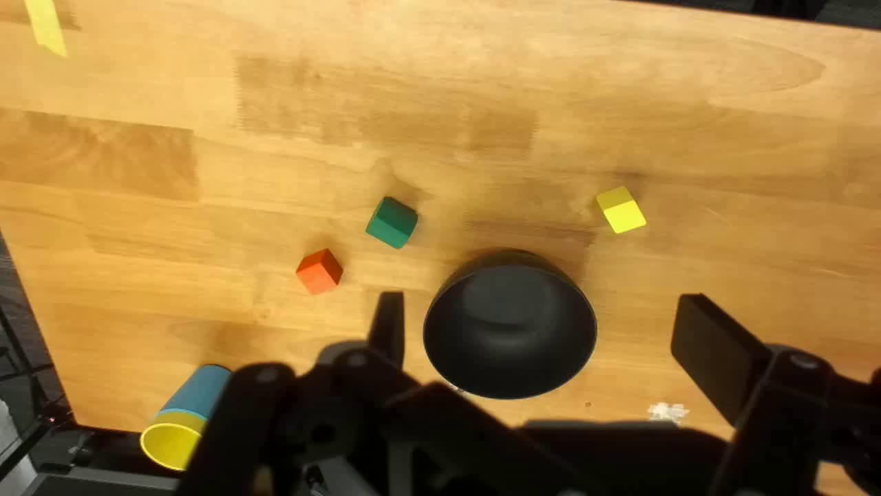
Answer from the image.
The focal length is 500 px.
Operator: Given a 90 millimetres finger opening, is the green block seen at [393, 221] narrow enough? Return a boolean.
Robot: true
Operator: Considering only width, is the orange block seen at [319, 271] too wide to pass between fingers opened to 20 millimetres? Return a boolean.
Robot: true
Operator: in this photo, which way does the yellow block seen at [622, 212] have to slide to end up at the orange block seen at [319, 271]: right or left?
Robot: left
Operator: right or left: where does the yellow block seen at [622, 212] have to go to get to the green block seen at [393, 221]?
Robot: left
